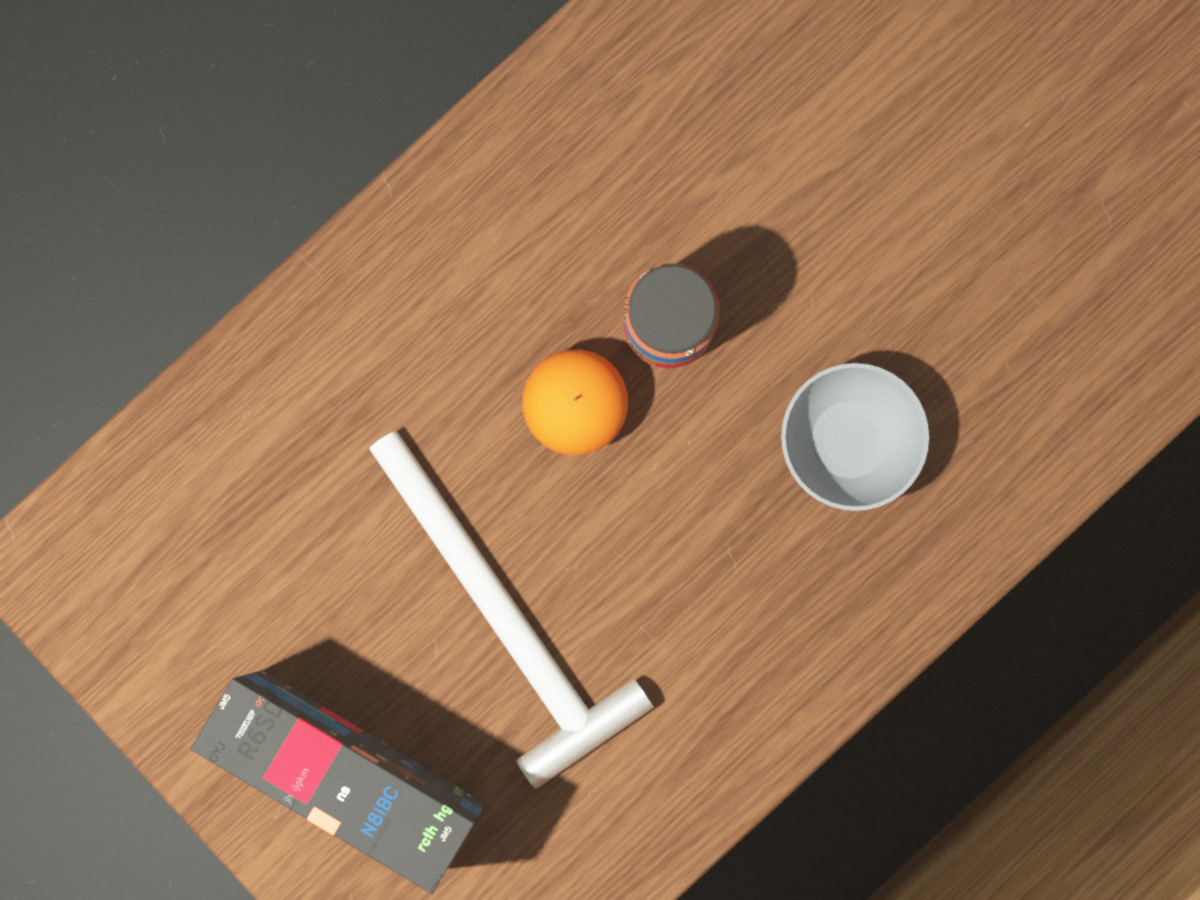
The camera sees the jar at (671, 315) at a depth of 2.04 m.
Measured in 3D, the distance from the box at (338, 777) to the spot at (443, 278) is 0.42 m.
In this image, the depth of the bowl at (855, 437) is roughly 2.16 m.
